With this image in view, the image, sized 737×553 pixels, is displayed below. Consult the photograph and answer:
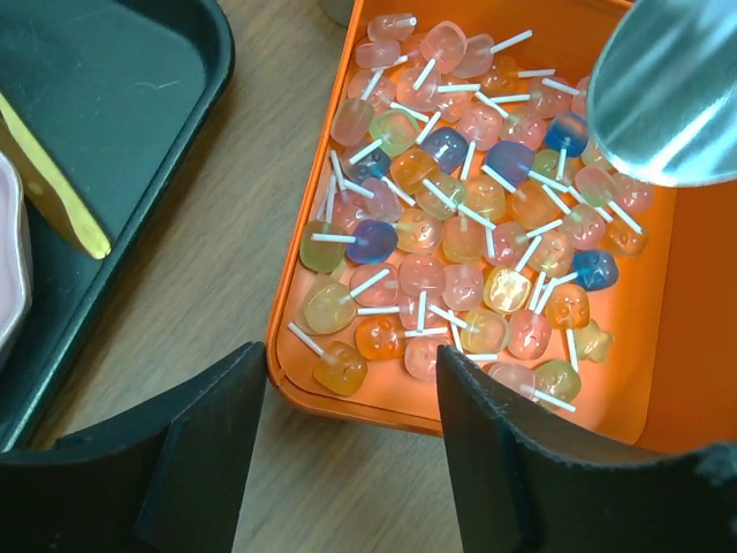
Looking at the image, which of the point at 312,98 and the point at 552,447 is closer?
the point at 552,447

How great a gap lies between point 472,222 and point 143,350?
159 millimetres

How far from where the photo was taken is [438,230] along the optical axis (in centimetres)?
21.1

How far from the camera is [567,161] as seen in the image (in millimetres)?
225

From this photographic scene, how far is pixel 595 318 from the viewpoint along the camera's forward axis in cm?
22.2

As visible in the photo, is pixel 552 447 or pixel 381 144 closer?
pixel 552 447

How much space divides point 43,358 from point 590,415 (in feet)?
0.811

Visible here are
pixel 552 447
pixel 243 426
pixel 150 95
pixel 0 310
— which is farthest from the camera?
pixel 150 95

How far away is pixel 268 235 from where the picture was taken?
208 mm

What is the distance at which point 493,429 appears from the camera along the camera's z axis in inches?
3.21

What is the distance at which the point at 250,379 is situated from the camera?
12.5 centimetres

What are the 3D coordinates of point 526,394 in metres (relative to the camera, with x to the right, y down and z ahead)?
(0.069, 0.052, 0.205)

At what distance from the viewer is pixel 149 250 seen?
200 millimetres

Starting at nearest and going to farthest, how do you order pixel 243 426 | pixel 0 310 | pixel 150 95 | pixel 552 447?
pixel 552 447 < pixel 243 426 < pixel 0 310 < pixel 150 95

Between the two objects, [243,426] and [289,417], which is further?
[289,417]

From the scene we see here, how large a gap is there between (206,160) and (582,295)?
7.47 inches

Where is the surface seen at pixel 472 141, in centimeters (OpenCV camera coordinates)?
(4.8, -6.8, 22.0)

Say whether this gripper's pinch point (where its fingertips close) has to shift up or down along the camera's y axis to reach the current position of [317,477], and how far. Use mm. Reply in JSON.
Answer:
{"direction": "down", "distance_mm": 63}

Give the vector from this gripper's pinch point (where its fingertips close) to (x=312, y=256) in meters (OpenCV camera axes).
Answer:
(-0.020, -0.035, 0.051)

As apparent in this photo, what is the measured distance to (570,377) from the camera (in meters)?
0.210

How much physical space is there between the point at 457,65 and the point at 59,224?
0.645 feet

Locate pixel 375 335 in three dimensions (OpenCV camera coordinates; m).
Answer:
(0.000, 0.025, 0.201)

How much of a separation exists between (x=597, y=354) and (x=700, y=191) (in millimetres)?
97

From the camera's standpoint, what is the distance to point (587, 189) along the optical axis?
0.223 meters

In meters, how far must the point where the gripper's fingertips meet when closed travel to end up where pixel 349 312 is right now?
0.053

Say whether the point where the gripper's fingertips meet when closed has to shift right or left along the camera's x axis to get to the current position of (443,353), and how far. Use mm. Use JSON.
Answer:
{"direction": "right", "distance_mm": 29}

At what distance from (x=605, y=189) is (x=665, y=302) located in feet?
0.213
